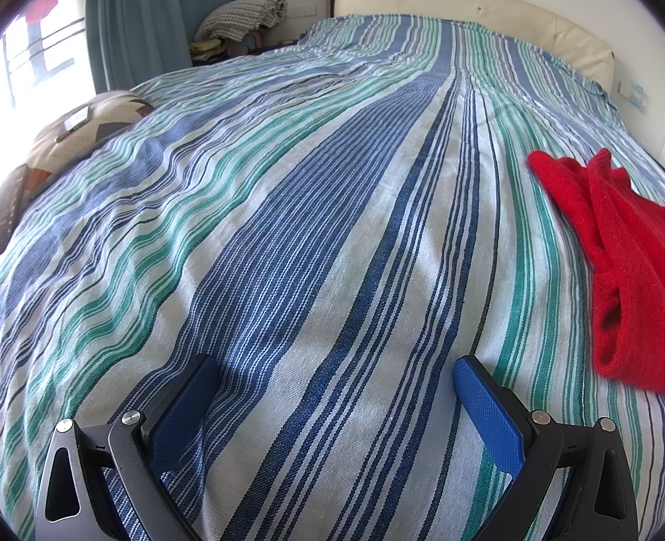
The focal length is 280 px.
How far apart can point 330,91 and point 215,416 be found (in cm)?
34.9

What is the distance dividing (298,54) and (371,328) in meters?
1.084

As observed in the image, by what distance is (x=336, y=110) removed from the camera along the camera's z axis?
233 millimetres

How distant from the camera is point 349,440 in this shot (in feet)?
0.229

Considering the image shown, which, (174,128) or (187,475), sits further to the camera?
(174,128)

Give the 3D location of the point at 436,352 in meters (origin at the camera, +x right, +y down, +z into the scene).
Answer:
(0.036, 0.028, 0.087)

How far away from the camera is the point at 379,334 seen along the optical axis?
9.2cm

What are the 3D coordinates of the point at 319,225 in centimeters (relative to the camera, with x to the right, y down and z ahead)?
(-0.6, -2.1, 12.7)

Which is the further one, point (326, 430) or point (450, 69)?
point (450, 69)

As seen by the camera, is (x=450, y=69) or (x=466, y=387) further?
(x=450, y=69)

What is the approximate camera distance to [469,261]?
0.368 ft

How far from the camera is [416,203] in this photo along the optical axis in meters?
0.137

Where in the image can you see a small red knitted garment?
(632, 267)

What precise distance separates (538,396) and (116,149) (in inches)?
16.73

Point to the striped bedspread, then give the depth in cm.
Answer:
(293, 203), 13.7 cm

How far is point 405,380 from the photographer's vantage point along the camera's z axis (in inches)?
3.21

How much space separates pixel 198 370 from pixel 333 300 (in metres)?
0.054

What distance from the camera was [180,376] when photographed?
0.074m

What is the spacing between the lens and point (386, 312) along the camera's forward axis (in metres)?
0.097
